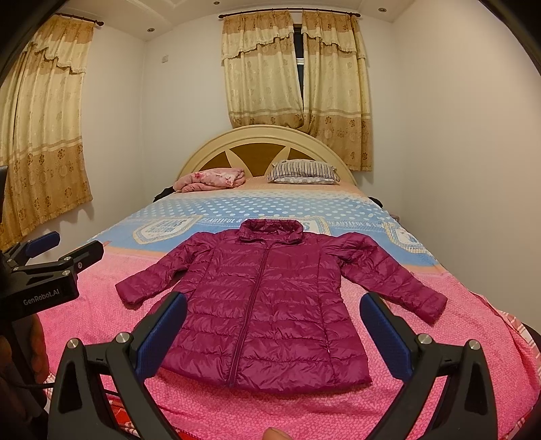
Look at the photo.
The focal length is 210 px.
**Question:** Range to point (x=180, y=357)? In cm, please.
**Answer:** 26.7cm

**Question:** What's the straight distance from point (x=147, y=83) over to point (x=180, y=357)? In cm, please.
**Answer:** 282.7cm

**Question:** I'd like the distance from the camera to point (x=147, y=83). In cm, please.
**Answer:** 167.4cm

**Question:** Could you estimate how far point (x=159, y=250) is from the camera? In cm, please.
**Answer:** 66.0cm

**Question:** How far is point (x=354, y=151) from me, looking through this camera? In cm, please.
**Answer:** 180.7cm

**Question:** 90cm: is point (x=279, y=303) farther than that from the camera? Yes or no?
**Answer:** No

